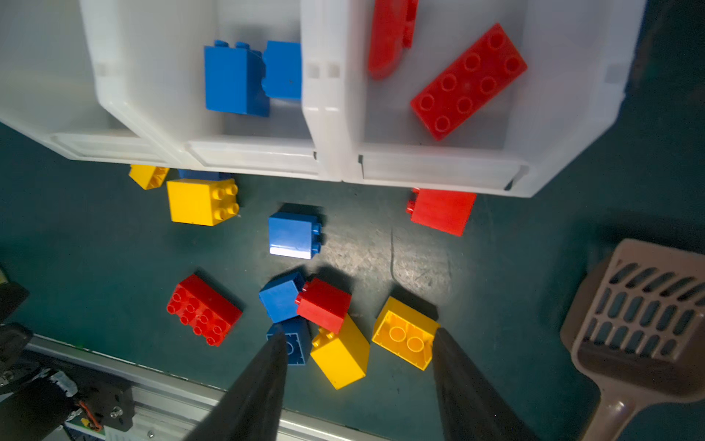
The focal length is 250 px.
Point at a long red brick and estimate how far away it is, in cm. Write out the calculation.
Location: (469, 82)
Edges: (451, 63), (486, 103)
Size in pixels = sqrt((486 - 451)^2 + (103 - 63)^2) = 53 px
Actual size ≈ 3.1 cm
Distance = focal length * actual size / size in pixels = 250 * 3.1 / 53 = 14.6 cm
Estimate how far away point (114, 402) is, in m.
0.304
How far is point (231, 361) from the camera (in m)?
0.270
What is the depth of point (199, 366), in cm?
28.0
